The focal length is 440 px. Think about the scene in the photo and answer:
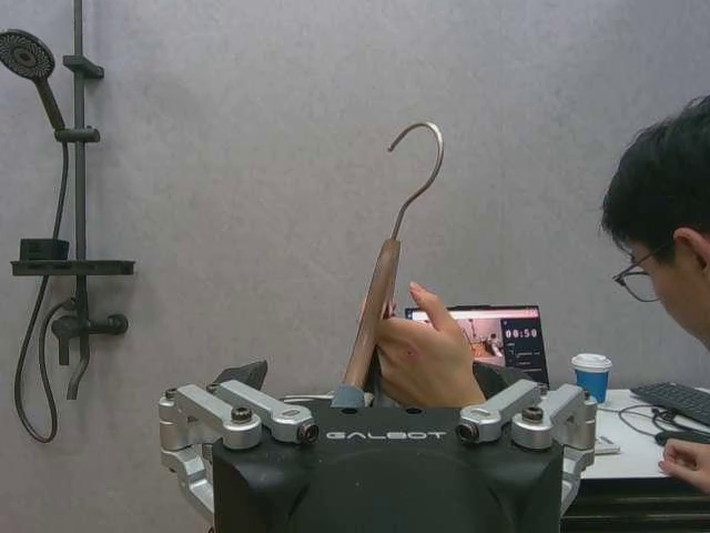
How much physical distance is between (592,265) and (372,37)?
91.0cm

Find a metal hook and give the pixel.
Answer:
(440, 152)

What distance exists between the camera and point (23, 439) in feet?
4.071

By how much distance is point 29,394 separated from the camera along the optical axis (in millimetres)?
1237

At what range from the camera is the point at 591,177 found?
124.4 centimetres

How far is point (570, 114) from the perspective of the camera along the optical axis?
1241mm

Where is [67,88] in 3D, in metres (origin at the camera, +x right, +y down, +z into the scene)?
(-0.811, -0.517, 1.231)

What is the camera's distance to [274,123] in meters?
1.236

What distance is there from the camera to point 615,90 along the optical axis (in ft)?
4.070

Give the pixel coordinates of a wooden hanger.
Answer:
(373,313)

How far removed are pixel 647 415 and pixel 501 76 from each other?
965mm

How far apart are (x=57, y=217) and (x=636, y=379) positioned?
5.632ft

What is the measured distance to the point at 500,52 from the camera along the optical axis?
1237 millimetres

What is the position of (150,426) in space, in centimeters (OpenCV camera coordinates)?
(-57.6, 45.1, 123.8)

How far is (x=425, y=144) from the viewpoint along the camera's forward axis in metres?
1.239

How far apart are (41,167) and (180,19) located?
0.578 meters
